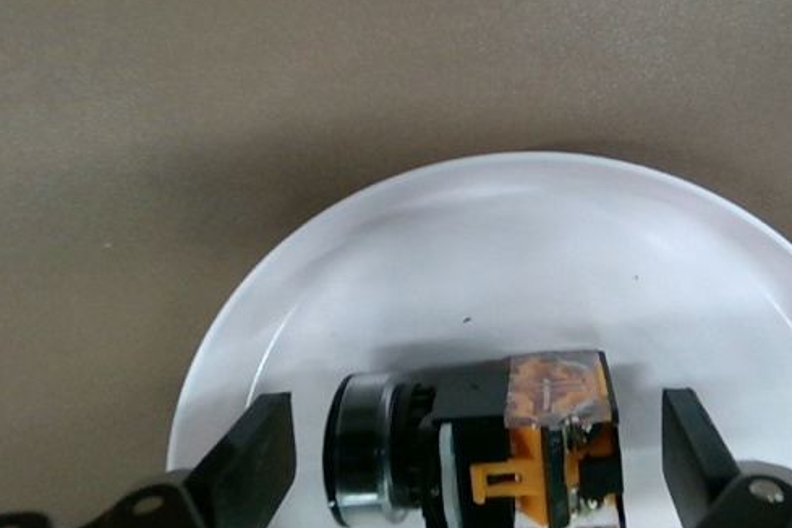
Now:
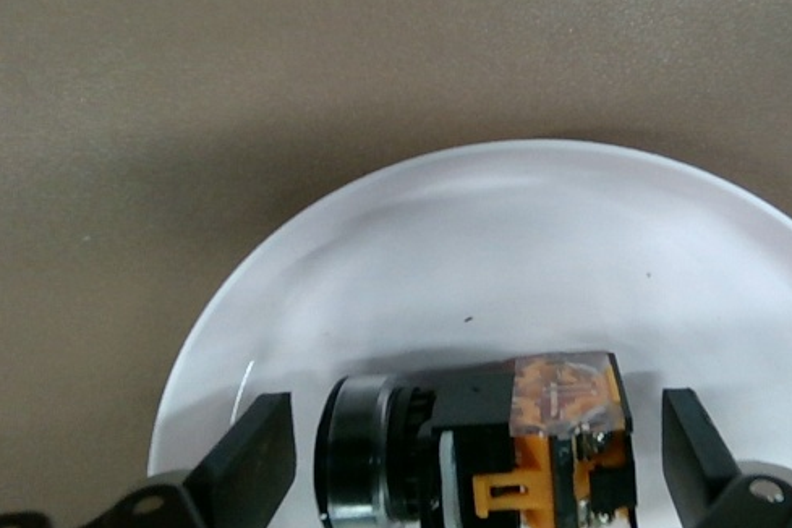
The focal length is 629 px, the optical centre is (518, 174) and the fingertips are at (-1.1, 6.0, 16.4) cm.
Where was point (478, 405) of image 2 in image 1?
[475, 400]
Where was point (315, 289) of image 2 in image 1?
[323, 292]
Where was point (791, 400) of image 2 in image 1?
[772, 396]
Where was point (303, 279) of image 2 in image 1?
[312, 283]
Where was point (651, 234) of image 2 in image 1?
[639, 239]
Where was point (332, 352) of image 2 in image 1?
[340, 351]
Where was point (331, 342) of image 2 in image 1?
[338, 342]
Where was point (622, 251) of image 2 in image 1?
[611, 256]
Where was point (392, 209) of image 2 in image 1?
[395, 217]
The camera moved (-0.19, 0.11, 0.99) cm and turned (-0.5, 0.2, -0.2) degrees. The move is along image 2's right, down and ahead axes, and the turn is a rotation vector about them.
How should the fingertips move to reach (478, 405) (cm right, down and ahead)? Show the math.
Same point in image 1: (475, 400)
Lens distortion: small, but the parallax is too slight for a reliable depth
Depth by eye ≈ 13.4 cm
Right of the camera = (x - centre x) · depth / focal length = (478 - 518) · 13.4 / 629 = -0.9 cm
Down from the camera = (y - centre y) · depth / focal length = (405 - 174) · 13.4 / 629 = 4.9 cm
Offset = (right, down, depth) - fingertips = (-0.9, 4.9, 13.4) - (-1.1, 6.0, 16.4) = (0.2, -1.1, -3.0) cm
Would closing now pinch that exact spot? maybe
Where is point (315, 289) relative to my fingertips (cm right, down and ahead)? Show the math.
Same point in image 1: (323, 292)
Lens distortion: small
Without the rotation = (323, 292) rotated by (0.5, -0.2, 0.2) degrees = (321, 286)
Disparity in x = 321 - 315 = 6 px, too small to triangulate
Depth by eye ≈ 15.1 cm
Right of the camera = (x - centre x) · depth / focal length = (315 - 518) · 15.1 / 629 = -4.9 cm
Down from the camera = (y - centre y) · depth / focal length = (289 - 174) · 15.1 / 629 = 2.8 cm
Offset = (right, down, depth) - fingertips = (-4.9, 2.8, 15.1) - (-1.1, 6.0, 16.4) = (-3.8, -3.2, -1.3) cm
Would closing now pinch that exact spot? no
